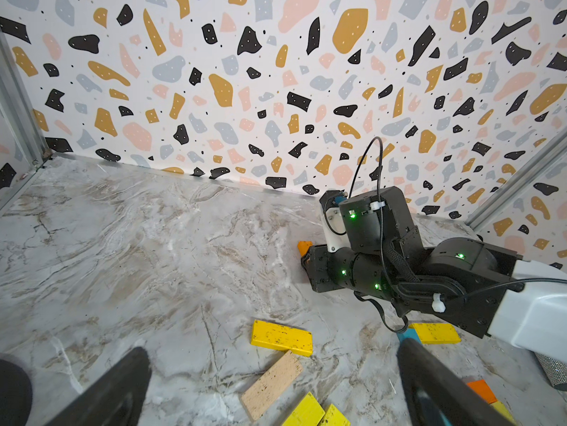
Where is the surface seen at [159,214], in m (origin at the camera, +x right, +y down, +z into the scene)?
(-0.240, 0.004, 0.441)

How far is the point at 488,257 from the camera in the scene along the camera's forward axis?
0.244 m

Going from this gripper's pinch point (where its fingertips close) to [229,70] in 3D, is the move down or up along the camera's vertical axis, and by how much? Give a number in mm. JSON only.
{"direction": "up", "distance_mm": 303}

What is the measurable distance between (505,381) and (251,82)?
67.2 centimetres

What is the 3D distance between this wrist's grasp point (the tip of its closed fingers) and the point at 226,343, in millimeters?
272

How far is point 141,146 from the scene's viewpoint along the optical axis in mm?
513

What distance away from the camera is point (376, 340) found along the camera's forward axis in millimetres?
403

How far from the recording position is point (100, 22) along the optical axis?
372mm

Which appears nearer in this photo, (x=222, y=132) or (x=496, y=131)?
(x=222, y=132)

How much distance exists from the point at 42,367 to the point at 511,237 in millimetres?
1043

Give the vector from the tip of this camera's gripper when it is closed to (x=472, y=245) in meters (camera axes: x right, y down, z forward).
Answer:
(0.198, -0.022, 0.165)

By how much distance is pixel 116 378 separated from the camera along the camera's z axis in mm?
72

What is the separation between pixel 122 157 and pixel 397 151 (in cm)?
65.5

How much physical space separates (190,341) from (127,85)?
441 mm

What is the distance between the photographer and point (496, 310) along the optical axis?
0.211 m

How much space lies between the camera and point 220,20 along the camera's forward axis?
1.322 ft

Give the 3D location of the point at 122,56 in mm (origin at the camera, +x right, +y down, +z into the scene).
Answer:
(-284, -256, 406)

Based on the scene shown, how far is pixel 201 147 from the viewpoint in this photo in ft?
1.763

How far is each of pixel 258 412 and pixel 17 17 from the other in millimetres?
638

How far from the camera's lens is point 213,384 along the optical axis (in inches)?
11.35

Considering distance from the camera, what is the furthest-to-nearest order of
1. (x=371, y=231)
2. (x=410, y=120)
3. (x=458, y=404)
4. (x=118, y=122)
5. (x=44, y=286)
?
(x=410, y=120) → (x=118, y=122) → (x=44, y=286) → (x=371, y=231) → (x=458, y=404)

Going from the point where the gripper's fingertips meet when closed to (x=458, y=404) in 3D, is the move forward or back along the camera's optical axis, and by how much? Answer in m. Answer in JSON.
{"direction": "back", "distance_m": 0.026}

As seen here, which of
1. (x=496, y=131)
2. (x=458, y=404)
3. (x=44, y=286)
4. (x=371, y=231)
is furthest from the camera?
(x=496, y=131)

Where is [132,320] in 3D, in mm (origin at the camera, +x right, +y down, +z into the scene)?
(-208, 137, 307)

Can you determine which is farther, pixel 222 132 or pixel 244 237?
pixel 222 132

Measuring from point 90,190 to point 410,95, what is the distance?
26.43 inches
